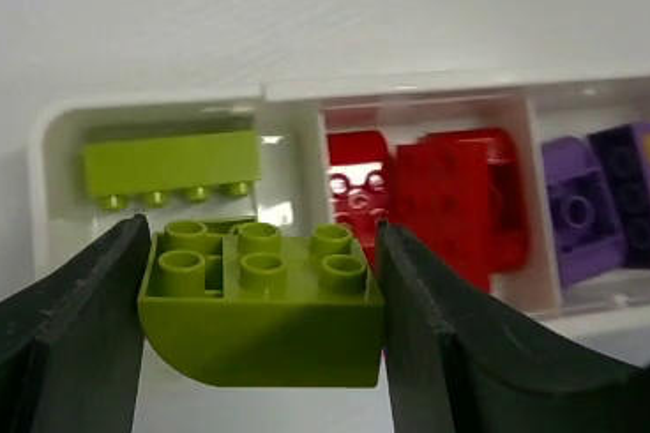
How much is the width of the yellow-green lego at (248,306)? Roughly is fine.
That'd be about 4 cm.
